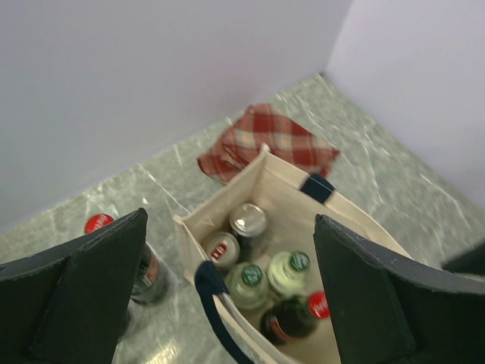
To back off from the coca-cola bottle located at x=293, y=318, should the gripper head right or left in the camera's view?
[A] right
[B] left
B
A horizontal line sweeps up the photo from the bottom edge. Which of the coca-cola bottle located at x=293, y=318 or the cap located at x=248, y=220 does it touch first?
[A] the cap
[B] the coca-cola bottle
B
